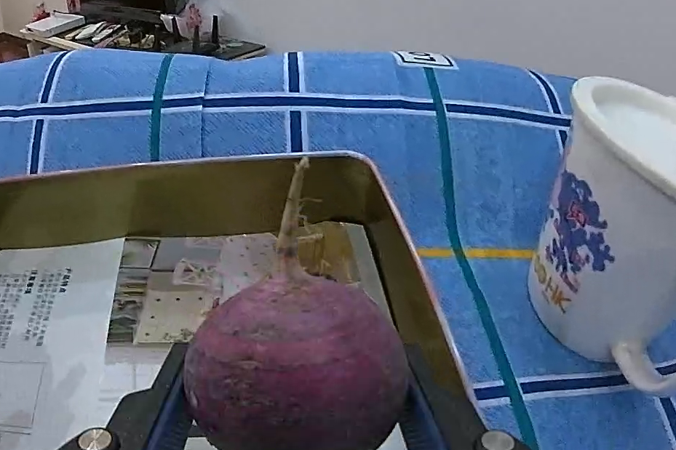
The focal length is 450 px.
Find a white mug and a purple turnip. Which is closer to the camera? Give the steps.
White mug: at (653, 199), depth: about 10.7 cm
Purple turnip: at (297, 369), depth: about 8.3 cm
Compare the depths: 8.3 < 10.7
Closer: purple turnip
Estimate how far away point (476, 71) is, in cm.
23.7
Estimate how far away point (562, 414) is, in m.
0.14
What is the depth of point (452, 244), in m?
0.21
